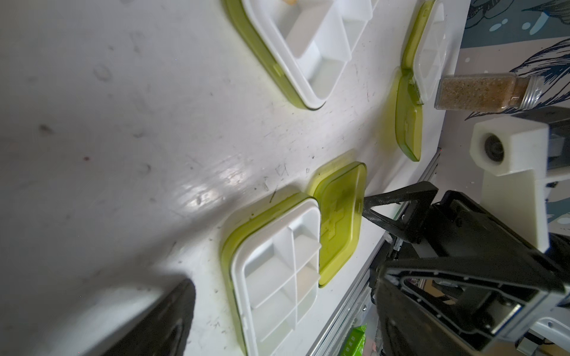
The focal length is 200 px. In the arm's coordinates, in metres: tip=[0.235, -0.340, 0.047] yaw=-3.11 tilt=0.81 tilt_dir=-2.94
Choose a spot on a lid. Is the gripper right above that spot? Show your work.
Lid: at (339, 193)
Spot straight below the gripper: (247, 256)
Error right in the image ≈ 0.090 m
Error up in the image ≈ 0.007 m
Image right, in the arm's axes = (cos(yaw), sin(yaw)) = (cos(-3.11), sin(-3.11)) = (-1.000, -0.032)
Image up, in the arm's axes = (-sin(yaw), cos(yaw)) = (0.032, -1.000)
Move = error right · image right + error up · image up = 0.090 · (-1.000, -0.032) + 0.007 · (0.032, -1.000) = (-0.090, -0.010) m
Target = tip + move = (0.235, -0.340) + (-0.090, -0.010) = (0.145, -0.350) m
Distance to move = √((-0.090)² + (-0.010)²) = 0.091 m
Lined up (within 0.02 m)? 0.091 ≥ 0.02, so no
